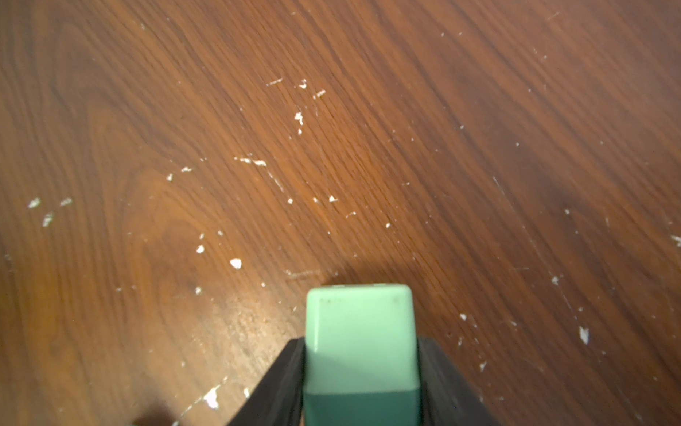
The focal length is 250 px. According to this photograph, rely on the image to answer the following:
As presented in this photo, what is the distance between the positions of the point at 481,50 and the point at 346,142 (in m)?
0.095

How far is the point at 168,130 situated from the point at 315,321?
0.124 m

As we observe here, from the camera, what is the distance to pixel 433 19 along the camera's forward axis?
0.145 metres

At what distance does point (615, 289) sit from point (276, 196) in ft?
0.553

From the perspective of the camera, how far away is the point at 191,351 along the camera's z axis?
0.366 ft

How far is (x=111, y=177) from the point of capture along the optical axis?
0.424ft

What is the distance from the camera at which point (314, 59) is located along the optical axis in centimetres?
14.1

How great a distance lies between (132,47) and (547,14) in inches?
9.68

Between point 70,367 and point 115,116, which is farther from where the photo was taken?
point 115,116

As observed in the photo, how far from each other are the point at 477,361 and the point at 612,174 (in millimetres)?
115

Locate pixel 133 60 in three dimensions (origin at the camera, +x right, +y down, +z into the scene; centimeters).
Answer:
(-11.7, -8.1, 14.3)

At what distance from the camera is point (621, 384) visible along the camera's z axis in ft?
0.341

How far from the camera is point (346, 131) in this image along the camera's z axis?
0.432 feet

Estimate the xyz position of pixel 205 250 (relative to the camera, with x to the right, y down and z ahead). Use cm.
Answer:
(-6.5, 1.7, 12.1)

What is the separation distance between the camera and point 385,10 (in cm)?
14.7

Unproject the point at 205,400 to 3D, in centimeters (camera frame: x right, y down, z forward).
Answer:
(-5.8, 7.5, 10.7)

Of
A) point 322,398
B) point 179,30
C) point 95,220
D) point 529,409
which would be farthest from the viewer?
point 179,30

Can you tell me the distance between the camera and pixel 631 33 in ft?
0.462

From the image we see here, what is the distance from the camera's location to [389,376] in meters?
0.076

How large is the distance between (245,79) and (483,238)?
14.9 centimetres

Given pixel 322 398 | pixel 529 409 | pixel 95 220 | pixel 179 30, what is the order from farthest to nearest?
pixel 179 30, pixel 95 220, pixel 529 409, pixel 322 398

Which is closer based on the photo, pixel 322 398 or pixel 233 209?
pixel 322 398
